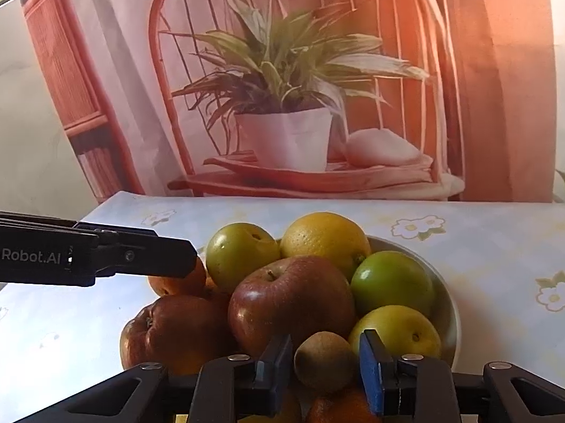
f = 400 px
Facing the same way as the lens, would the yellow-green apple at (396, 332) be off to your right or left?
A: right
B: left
A: right

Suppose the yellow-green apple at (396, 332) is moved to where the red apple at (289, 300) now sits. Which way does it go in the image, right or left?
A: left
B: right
A: left

